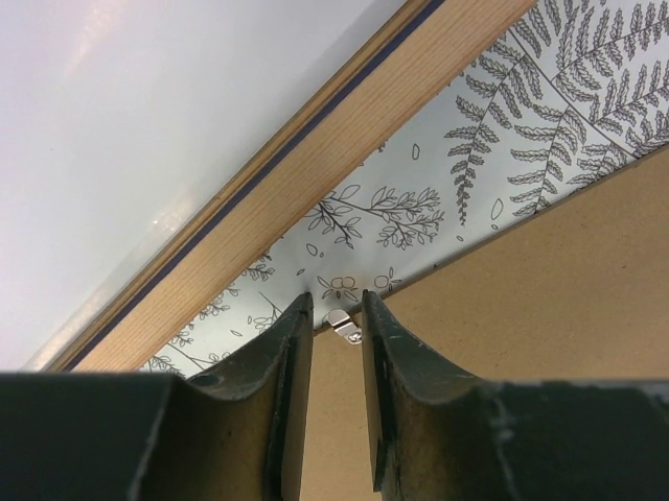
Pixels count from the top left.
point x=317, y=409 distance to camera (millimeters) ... 185
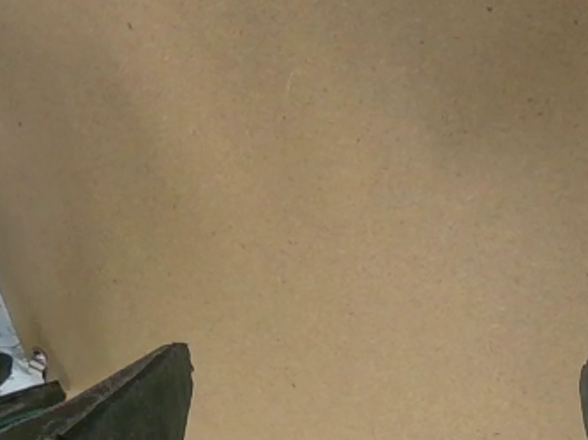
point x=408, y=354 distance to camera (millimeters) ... 228
